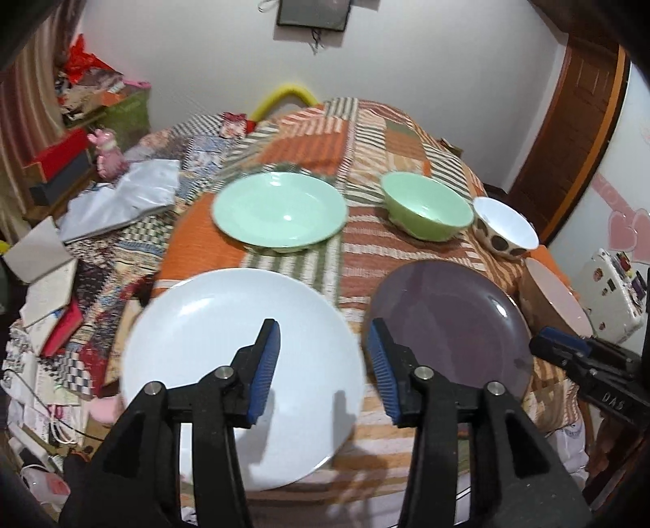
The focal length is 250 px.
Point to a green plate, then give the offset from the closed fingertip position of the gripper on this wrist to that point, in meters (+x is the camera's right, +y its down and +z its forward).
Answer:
[280, 209], offset (-0.061, -0.107, 0.205)

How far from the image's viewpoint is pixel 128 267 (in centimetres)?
42.4

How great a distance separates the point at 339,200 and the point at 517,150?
94.73 inches

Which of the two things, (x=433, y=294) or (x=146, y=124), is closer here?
(x=433, y=294)

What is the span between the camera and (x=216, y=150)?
819 mm

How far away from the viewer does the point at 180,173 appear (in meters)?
0.647

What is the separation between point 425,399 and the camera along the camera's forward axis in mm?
65

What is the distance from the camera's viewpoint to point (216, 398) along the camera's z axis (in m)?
0.061

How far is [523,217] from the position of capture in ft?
1.190

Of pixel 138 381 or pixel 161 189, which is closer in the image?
pixel 138 381

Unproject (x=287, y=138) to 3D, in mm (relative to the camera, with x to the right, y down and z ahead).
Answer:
(-91, -295, 540)

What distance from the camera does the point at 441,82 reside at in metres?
1.246

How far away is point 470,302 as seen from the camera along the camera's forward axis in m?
0.235

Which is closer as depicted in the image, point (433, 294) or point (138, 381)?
point (138, 381)

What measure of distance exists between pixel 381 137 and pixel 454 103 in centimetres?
139.5

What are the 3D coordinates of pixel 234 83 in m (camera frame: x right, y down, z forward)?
(-0.558, -1.101, 1.168)

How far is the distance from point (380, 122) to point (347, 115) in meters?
0.098

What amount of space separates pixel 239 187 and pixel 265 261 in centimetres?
15.5

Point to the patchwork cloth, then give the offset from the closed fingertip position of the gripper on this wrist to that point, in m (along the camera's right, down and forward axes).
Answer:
(309,134), offset (-0.039, -0.343, 0.418)
